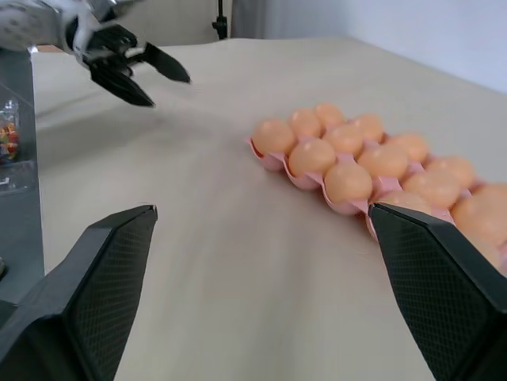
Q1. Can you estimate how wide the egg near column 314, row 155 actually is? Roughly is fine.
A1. roughly 29 millimeters

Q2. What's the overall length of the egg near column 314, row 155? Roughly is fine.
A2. roughly 43 millimeters

